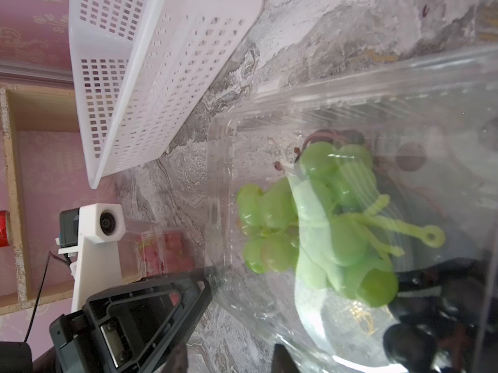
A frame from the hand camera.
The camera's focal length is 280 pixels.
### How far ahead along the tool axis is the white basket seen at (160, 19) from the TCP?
Roughly 0.134 m

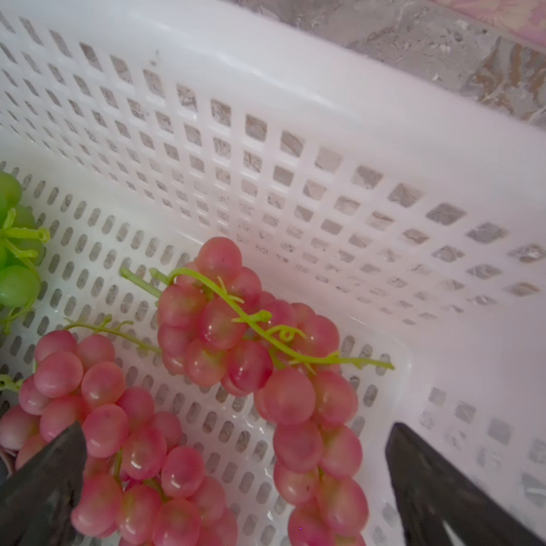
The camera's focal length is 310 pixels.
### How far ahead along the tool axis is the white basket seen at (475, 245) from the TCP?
Roughly 0.012 m

